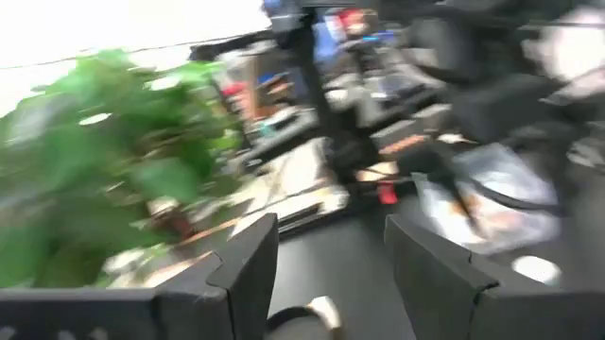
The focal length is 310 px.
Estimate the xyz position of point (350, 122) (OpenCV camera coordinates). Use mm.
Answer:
(149, -167, 1015)

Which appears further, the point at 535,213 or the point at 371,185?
the point at 371,185

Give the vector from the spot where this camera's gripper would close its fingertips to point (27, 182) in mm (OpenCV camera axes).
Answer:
(-148, -14, 41)

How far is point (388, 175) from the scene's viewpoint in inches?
26.54

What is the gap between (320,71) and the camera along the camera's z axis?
541mm

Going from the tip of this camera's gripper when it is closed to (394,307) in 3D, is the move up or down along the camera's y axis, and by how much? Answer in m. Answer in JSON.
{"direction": "down", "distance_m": 0.165}

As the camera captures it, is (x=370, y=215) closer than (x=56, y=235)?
No

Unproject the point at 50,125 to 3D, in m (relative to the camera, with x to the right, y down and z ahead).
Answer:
(-0.127, -0.024, 0.151)

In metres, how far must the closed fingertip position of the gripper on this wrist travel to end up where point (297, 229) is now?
0.629

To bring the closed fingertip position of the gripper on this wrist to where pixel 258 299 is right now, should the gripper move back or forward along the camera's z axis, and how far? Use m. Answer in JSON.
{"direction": "back", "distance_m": 0.031}

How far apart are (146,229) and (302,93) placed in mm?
425

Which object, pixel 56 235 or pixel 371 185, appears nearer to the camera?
pixel 56 235

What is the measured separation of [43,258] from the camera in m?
0.163

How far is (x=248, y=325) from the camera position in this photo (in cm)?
7.0

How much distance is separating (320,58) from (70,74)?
398 mm

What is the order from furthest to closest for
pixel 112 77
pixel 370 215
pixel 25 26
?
pixel 25 26 > pixel 370 215 > pixel 112 77

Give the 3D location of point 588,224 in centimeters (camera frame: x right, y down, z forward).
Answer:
(34.3, 6.2, 36.7)

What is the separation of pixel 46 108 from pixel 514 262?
47.3 centimetres

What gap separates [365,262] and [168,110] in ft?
1.335

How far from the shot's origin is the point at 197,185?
0.238 m

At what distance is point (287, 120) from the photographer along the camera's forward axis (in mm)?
1109

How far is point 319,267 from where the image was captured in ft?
1.874

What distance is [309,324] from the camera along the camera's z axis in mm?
349

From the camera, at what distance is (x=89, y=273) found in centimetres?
18.8

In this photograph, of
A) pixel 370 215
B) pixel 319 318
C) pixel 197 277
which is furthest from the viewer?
pixel 370 215

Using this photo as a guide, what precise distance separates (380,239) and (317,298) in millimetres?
154
